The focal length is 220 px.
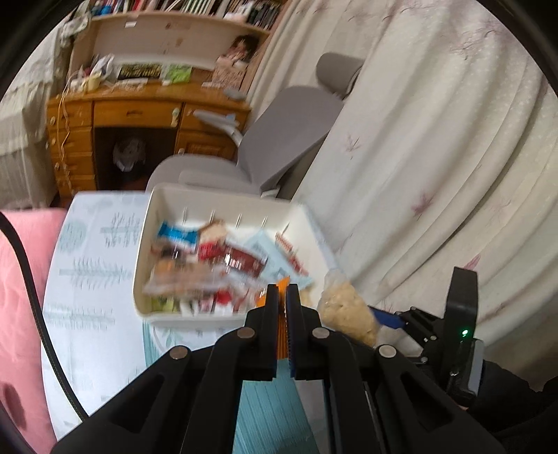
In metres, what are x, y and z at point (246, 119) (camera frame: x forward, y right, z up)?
(0.988, -0.161, 0.605)

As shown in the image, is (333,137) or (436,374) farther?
(333,137)

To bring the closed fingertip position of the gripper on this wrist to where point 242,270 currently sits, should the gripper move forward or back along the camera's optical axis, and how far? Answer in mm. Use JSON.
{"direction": "forward", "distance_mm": 223}

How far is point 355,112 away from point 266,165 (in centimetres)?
35.4

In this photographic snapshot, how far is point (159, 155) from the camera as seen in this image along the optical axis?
133.1 centimetres

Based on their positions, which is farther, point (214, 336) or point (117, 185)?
point (117, 185)

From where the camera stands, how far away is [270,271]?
380mm

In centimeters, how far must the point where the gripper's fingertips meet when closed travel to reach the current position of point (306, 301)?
28.6

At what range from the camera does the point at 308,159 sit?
2.022ft

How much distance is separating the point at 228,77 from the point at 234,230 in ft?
3.867

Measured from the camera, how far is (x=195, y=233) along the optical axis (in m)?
0.398

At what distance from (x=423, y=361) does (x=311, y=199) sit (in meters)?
0.540

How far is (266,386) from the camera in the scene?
28.2cm

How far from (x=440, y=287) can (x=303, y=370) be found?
14.19 inches

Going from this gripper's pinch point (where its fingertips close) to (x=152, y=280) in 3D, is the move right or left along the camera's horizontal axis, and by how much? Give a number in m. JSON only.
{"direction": "left", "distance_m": 0.152}

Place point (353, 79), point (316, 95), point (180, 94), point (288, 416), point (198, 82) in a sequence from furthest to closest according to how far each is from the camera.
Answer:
point (198, 82)
point (180, 94)
point (316, 95)
point (353, 79)
point (288, 416)

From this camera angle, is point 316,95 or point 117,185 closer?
point 316,95

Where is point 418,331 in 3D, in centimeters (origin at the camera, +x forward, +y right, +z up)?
(19.1, 16.2, -10.9)

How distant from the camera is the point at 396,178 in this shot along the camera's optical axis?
0.397 metres

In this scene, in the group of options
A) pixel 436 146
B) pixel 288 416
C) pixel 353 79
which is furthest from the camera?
pixel 353 79

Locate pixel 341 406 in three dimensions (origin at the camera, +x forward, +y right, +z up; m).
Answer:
(0.045, 0.018, -0.048)

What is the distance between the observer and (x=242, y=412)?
240 mm

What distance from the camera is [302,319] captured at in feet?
0.308

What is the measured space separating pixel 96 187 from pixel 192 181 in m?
0.971

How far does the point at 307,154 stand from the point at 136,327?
591 mm

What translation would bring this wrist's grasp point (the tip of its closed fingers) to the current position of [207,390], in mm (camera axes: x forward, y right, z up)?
(-80, -21, -12)

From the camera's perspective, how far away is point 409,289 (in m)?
0.356
